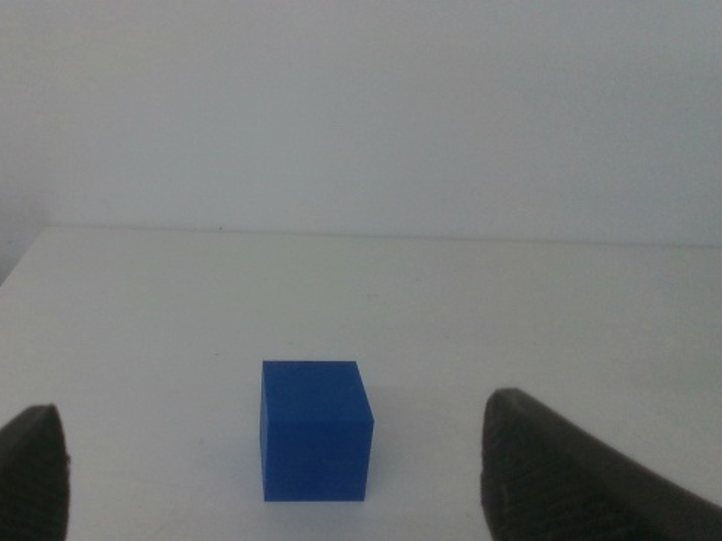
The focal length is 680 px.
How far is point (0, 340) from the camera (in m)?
0.48
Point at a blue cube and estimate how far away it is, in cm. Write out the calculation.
Pixel: (316, 414)
Edges: (317, 361), (317, 500)
Span in pixels = 500 - 361 = 139 px
True span ≈ 6.9 cm
Distance = focal length · true span / span in pixels = 680 · 6.9 / 139 = 33.8 cm
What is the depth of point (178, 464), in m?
0.37
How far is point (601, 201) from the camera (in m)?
0.62
